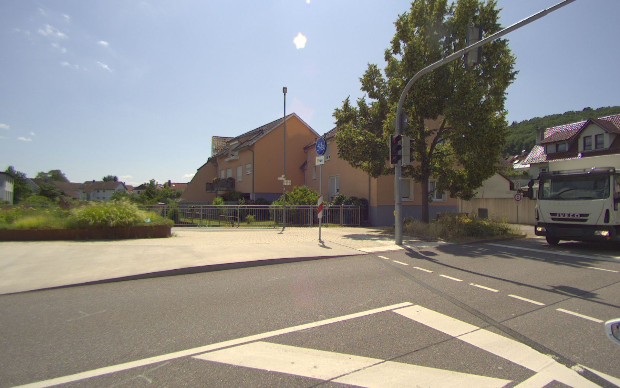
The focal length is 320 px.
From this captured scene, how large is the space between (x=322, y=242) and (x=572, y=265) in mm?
6032

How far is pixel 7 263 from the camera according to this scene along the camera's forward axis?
656 cm

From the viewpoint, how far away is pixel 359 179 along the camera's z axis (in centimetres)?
2247

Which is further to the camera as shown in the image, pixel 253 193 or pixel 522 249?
pixel 253 193

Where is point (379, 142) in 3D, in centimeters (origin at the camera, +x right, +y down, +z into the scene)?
(325, -252, 1544)

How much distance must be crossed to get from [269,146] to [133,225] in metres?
21.9

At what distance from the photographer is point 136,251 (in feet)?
24.4

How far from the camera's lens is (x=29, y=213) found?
36.7ft

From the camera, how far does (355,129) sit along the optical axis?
48.6 feet

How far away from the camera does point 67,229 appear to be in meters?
9.44

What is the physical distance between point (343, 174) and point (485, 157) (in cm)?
1226

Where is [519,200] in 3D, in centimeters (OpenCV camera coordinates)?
(1692, 36, 2596)

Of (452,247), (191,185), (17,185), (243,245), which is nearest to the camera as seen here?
(243,245)

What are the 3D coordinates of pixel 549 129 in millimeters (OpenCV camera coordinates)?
(33242, -8995, 44643)

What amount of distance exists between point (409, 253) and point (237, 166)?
28172 mm

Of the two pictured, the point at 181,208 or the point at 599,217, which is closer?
the point at 599,217

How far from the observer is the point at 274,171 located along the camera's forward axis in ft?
103

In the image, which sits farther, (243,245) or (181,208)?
(181,208)

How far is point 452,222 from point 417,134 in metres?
3.93

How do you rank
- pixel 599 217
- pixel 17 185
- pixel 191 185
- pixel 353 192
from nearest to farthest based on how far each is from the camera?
1. pixel 599 217
2. pixel 353 192
3. pixel 191 185
4. pixel 17 185

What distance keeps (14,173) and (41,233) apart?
73.7 metres

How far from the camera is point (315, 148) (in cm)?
1142

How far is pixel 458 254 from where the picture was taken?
836cm
